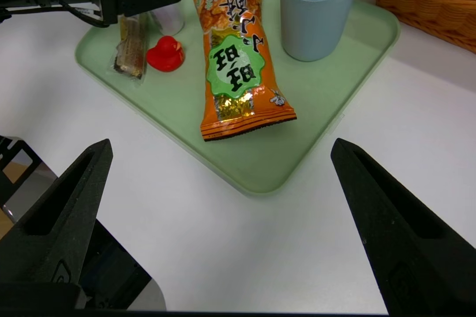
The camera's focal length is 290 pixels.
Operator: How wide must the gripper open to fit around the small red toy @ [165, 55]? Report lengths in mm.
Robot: About 47 millimeters.
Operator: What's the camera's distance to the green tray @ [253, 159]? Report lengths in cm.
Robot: About 33.4 centimeters.
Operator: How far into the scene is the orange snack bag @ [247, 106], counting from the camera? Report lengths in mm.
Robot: About 321 millimeters.
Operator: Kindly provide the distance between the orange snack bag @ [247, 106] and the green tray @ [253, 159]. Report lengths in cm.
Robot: About 6.1 centimeters.
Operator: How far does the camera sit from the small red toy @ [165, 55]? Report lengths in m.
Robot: About 0.376 meters.
